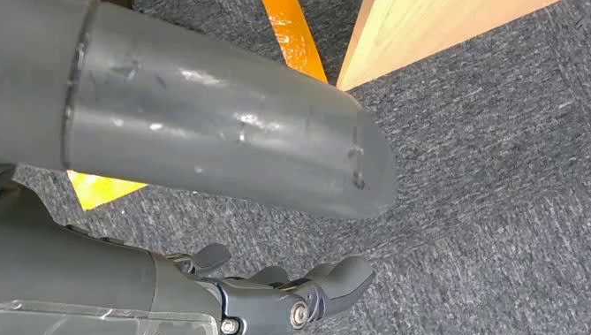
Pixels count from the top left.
In three-dimensional space, how far apart are the spot at pixel (227,224) and the spot at pixel (448,178) (m)?
Answer: 0.410 m
How far is the spot at pixel (390,230) from where the picture was taken (m)?
Answer: 0.702 m
Tell me the distance from the viewpoint to the spot at pixel (564,270). Measure in m.
Answer: 0.699 m
